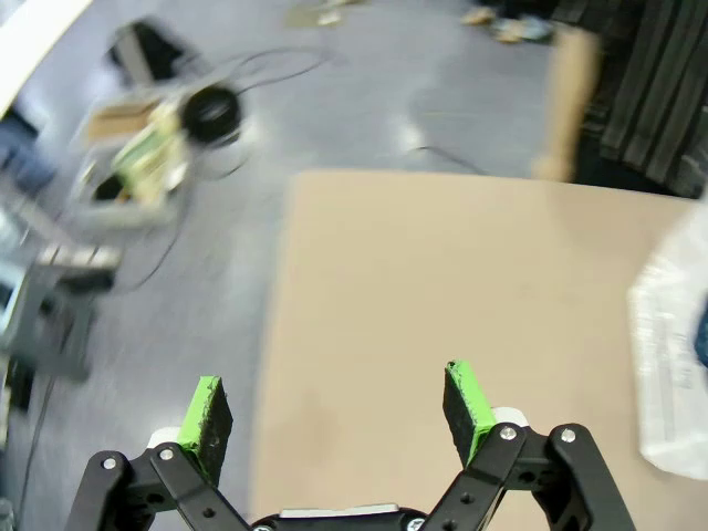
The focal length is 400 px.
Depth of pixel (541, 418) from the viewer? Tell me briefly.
About 427 mm.
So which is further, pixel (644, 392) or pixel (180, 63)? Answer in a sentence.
That's pixel (180, 63).
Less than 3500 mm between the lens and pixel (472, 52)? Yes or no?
Yes
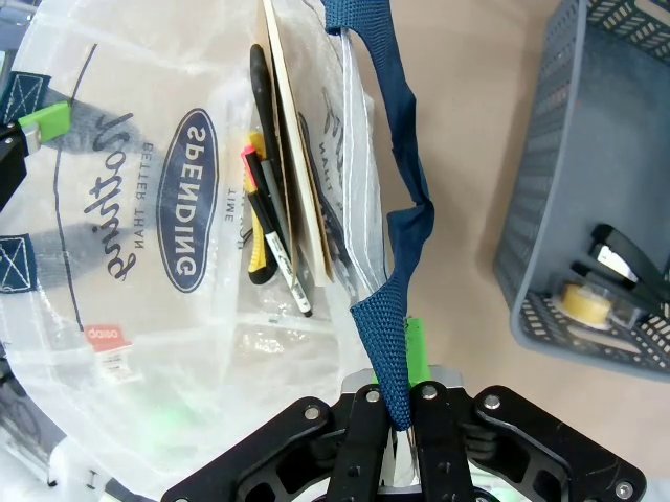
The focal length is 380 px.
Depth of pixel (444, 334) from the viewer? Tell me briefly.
About 355 mm.
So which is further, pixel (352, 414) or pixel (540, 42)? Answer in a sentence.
That's pixel (540, 42).
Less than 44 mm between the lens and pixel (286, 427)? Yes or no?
No
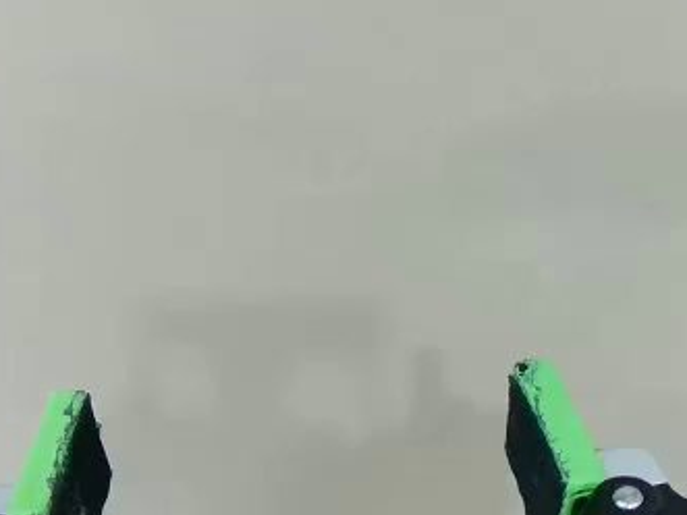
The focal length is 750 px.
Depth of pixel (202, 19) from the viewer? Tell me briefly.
About 255 mm.
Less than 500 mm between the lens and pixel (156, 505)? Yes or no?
Yes
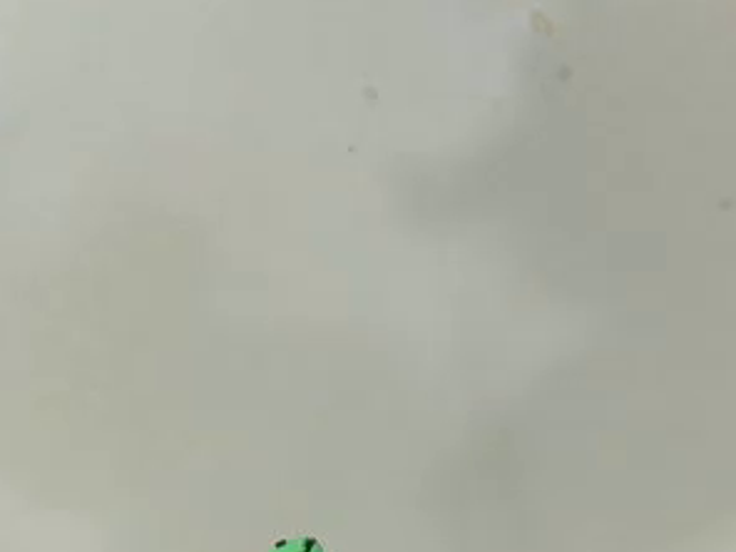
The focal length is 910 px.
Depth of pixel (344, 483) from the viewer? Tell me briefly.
About 424 mm.
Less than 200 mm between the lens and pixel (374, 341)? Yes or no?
No
